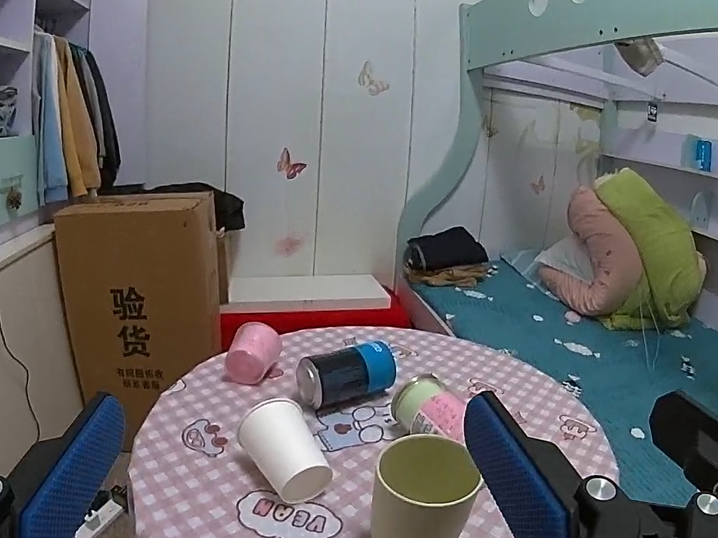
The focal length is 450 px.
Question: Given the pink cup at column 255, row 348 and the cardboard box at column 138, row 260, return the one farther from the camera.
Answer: the cardboard box

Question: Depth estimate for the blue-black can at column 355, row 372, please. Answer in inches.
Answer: 20.5 in

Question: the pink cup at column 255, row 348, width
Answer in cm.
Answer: 6.3 cm

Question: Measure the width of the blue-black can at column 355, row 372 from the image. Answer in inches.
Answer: 2.4 in

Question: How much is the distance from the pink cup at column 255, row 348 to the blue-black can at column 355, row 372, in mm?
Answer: 139 mm

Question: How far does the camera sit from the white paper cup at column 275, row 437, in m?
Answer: 0.393 m

